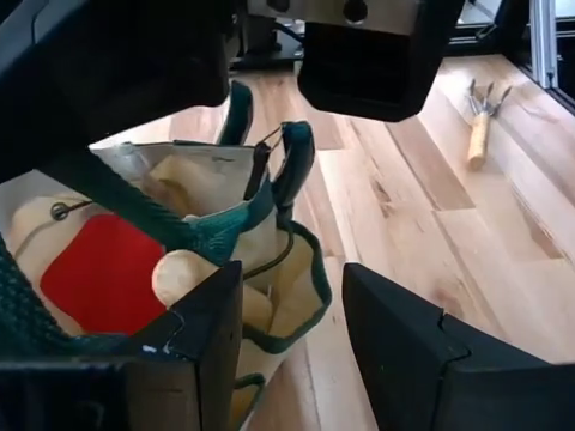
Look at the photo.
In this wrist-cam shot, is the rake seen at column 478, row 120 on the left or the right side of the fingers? The rake seen at column 478, row 120 is positioned to the gripper's right.
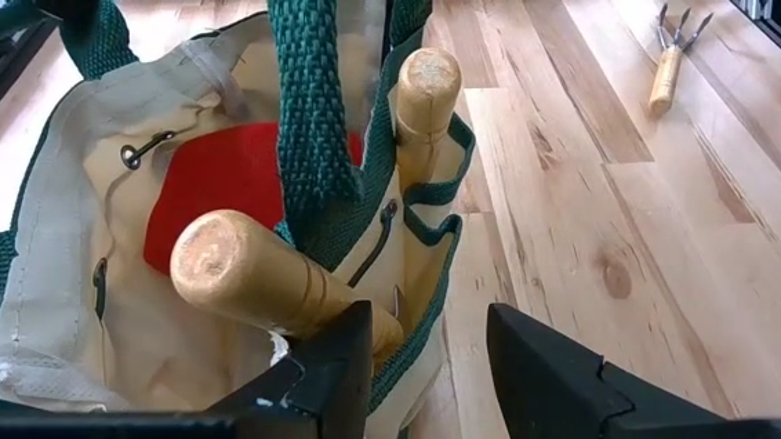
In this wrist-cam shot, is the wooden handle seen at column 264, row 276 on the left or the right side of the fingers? The wooden handle seen at column 264, row 276 is positioned to the gripper's left.
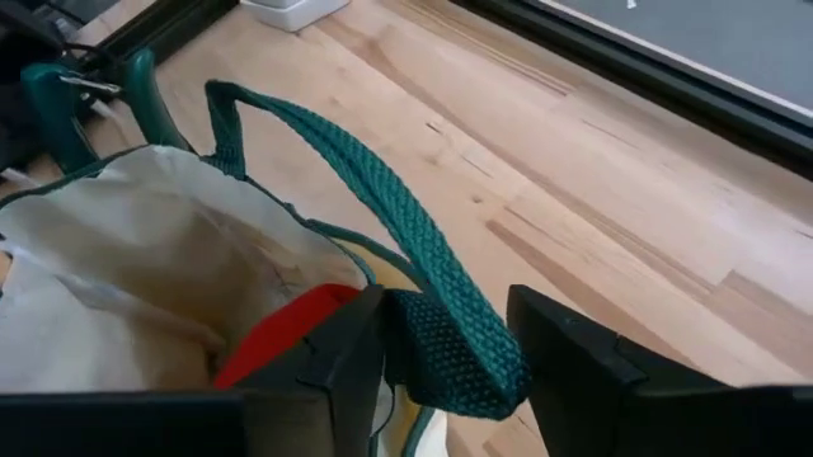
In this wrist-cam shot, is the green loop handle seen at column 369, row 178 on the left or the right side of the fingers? The green loop handle seen at column 369, row 178 is positioned to the gripper's left.
